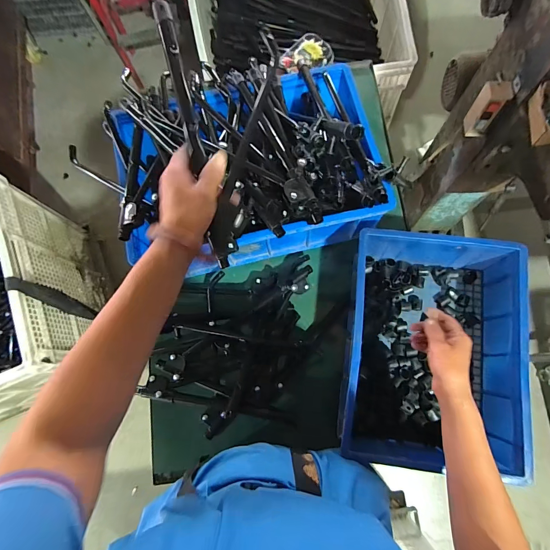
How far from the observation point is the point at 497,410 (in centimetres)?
58.6

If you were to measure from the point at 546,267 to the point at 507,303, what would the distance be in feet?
3.98

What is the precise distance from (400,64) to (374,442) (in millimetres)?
1147

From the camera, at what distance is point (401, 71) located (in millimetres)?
1099

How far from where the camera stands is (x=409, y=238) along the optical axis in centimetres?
65.8

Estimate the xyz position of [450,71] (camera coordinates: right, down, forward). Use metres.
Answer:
(0.546, -0.625, 1.011)

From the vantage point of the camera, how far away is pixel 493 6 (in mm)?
652

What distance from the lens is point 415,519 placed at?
115.3 cm

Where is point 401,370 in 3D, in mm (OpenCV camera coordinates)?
(265, 201, 660)

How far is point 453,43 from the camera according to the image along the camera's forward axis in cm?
175.2

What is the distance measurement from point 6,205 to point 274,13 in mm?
1432

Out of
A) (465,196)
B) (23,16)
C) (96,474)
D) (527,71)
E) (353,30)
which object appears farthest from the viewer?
(23,16)

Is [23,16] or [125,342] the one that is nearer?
[125,342]

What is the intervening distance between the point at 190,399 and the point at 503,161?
0.94 meters

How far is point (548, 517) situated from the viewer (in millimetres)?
1165

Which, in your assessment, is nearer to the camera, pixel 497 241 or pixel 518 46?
pixel 497 241

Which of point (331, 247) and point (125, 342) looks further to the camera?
point (331, 247)

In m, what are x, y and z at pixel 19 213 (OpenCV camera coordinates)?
(-0.839, -0.197, 1.152)

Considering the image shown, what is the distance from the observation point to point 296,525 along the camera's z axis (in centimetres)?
29.8

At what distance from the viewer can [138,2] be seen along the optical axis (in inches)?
74.73

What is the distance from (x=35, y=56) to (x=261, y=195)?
2283mm

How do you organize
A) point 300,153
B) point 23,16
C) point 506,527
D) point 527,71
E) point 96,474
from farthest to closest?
point 23,16 > point 527,71 > point 300,153 > point 506,527 > point 96,474

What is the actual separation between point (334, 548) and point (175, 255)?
0.32 m
